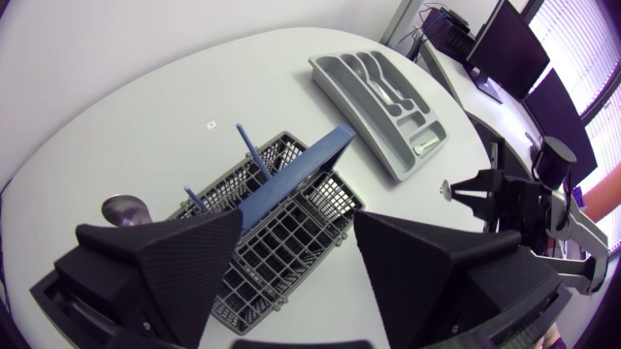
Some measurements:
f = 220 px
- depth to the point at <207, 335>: 23.0 cm
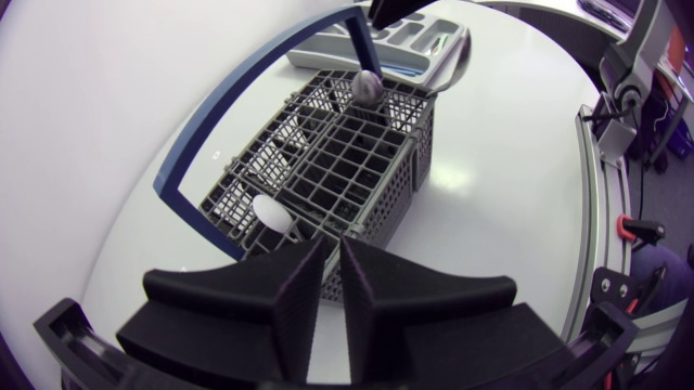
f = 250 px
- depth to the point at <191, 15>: 49.3 cm
